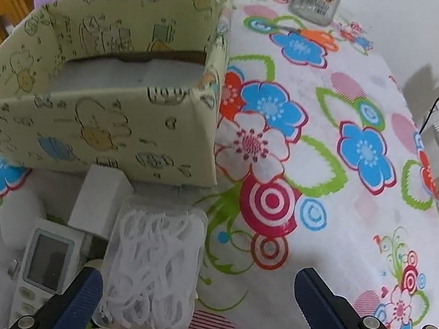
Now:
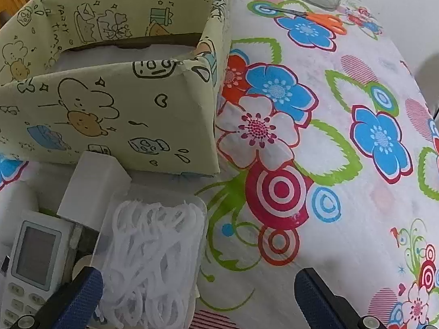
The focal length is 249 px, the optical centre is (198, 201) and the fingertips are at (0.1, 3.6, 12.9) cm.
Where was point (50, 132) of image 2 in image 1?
[61, 144]
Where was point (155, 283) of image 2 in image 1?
[161, 286]
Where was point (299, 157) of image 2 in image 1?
[289, 170]
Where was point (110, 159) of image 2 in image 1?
[118, 173]
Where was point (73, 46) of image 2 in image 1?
[76, 56]
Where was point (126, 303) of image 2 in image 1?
[133, 304]
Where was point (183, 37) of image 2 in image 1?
[183, 54]
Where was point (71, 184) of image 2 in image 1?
[81, 194]
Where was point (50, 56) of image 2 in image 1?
[54, 66]
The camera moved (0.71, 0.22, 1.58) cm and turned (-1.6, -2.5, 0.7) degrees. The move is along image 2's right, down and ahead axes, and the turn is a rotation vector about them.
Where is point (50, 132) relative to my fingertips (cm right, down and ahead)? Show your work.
In image 1: (61, 144)
Lens distortion: too large to triangulate
Depth by eye: about 12.6 cm
Right of the camera: about -8.8 cm
Down from the camera: about -4.2 cm
From the fingertips = (right, down, depth) - fingertips = (-8.8, -4.2, 12.6) - (0.1, 3.6, 12.9) = (-8.9, -7.8, -0.3) cm
Would the fingertips close on that exact spot? no
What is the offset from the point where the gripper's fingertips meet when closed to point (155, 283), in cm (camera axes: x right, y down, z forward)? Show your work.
In image 1: (161, 286)
Lens distortion: small
With the camera's turn undone = (161, 286) rotated by (1.6, 2.5, -0.7) degrees = (173, 278)
Disparity in x = 173 - 155 = 18 px
Pixels from centre = 173 - 198 = -25 px
Depth = (focal length * move right - pixels from centre * move ahead) / disparity = (249 * 0.71 - (-25) * 1.58) / 18 = (176.79 - (-39.5)) / 18 = 216.29 / 18 = 12.0 cm
Right of the camera: about -2.2 cm
Down from the camera: about 4.2 cm
From the fingertips = (right, down, depth) - fingertips = (-2.2, 4.2, 12.0) - (0.1, 3.6, 12.9) = (-2.3, 0.6, -0.9) cm
Would the fingertips close on that exact spot? maybe
